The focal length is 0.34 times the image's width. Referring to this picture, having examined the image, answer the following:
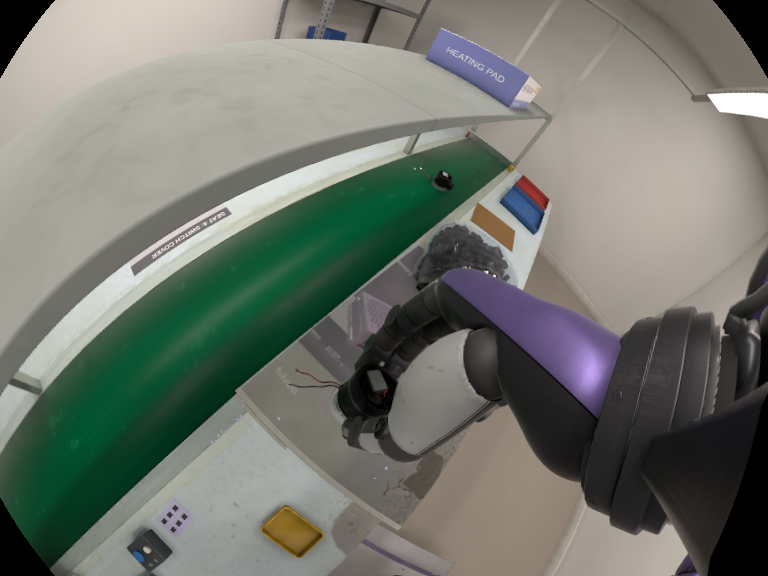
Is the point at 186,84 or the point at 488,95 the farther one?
the point at 488,95

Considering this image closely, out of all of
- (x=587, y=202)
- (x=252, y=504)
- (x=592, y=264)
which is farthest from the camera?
(x=592, y=264)

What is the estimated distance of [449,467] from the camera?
44.85 inches

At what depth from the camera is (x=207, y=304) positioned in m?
0.46

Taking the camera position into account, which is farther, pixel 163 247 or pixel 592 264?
pixel 592 264

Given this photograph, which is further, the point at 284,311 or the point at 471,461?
the point at 471,461

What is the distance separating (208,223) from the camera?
1.780ft

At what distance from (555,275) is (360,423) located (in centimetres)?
286.0

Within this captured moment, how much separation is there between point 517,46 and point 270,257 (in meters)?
2.58

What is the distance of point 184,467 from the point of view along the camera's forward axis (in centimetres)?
29.3

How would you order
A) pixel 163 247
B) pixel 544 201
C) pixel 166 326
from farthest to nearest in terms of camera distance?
1. pixel 544 201
2. pixel 163 247
3. pixel 166 326

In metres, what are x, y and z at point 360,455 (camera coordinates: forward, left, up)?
(0.420, 0.044, -0.311)

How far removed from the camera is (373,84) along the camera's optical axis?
19.9 centimetres

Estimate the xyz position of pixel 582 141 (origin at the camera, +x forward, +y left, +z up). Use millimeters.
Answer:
(1561, -1705, 1258)

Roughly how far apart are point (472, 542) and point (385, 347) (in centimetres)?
157.8

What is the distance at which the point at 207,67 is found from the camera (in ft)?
0.47

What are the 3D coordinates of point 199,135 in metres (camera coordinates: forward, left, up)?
(0.096, 0.094, 0.078)

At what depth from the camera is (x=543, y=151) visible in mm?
1859

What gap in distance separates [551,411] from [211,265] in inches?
24.52

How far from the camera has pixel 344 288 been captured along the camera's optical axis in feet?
1.94

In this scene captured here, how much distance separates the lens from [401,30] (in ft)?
5.49

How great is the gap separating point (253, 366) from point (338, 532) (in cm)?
35.6

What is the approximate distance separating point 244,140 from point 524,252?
104.3cm
